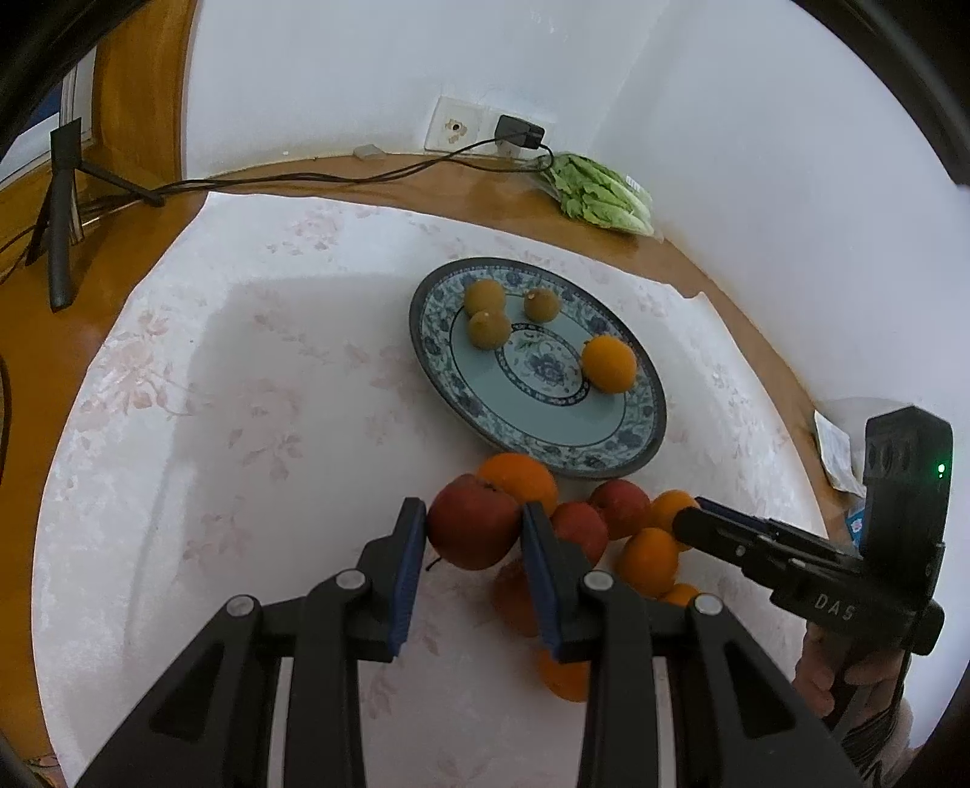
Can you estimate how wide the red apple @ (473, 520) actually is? ~2.9 centimetres.
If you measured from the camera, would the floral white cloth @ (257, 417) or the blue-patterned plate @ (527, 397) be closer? The floral white cloth.
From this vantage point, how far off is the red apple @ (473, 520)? ~10.7 centimetres.
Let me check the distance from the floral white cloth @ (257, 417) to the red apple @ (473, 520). ~11.0 centimetres.
